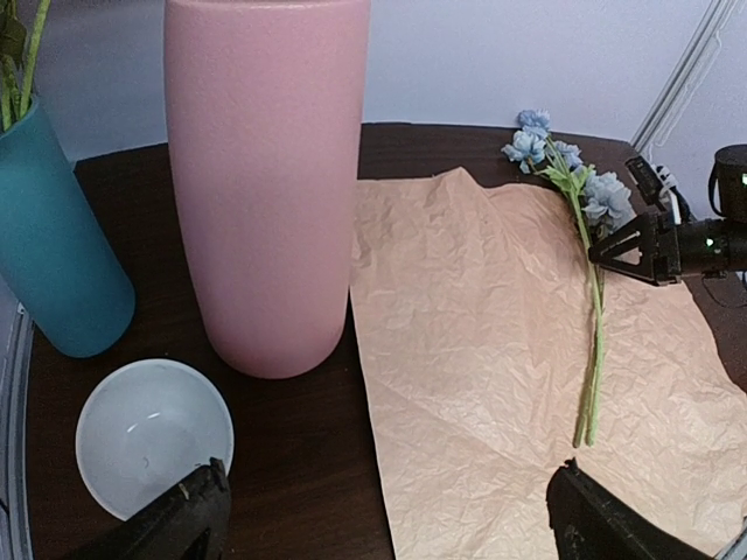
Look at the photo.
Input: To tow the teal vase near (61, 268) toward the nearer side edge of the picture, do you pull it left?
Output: yes
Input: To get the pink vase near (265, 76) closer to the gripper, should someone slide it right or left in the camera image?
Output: right
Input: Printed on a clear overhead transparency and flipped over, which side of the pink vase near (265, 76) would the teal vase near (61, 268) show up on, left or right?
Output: right
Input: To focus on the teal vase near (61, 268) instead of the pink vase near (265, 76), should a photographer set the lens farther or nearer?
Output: farther
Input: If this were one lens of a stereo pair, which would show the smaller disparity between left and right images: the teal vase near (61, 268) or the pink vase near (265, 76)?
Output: the teal vase
